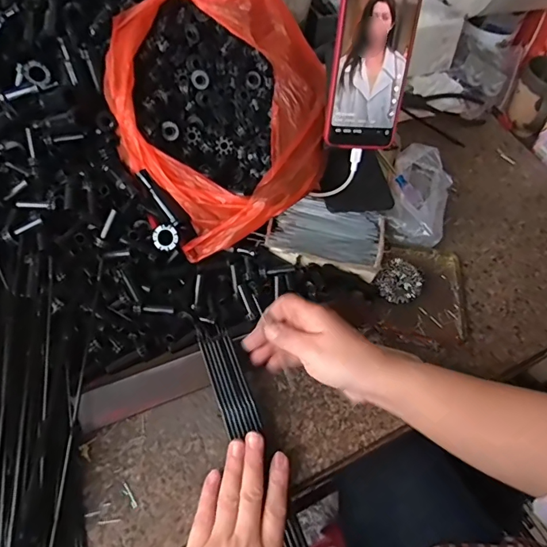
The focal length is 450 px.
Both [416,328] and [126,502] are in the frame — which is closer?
[126,502]

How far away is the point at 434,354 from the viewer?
46.7 cm

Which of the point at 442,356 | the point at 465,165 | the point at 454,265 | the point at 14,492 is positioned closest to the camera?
the point at 14,492

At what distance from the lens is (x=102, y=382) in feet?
1.32

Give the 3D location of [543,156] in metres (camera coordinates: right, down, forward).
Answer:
(0.429, -0.186, 0.691)

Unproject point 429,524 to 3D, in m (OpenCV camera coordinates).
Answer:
(0.187, 0.300, 0.531)

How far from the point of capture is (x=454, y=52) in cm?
66.8

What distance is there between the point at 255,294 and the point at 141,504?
0.679ft

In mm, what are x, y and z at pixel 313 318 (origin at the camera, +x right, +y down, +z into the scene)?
(33, 37, 364)

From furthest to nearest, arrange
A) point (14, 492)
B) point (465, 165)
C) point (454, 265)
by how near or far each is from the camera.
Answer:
point (465, 165) > point (454, 265) > point (14, 492)

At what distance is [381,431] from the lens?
420mm

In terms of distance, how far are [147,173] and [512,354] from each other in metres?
0.43

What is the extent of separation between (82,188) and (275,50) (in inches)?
9.26

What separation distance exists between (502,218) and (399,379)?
35.8cm

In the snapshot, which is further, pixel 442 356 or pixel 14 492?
pixel 442 356

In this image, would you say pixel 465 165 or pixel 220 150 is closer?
pixel 220 150

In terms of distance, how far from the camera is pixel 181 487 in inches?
15.13

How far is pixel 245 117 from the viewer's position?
49.4 cm

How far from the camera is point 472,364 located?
46.5 centimetres

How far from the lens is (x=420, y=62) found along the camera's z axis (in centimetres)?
67.2

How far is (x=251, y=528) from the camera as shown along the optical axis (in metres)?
0.35

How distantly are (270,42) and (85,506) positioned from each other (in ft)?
1.46

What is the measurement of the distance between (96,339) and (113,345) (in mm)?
18
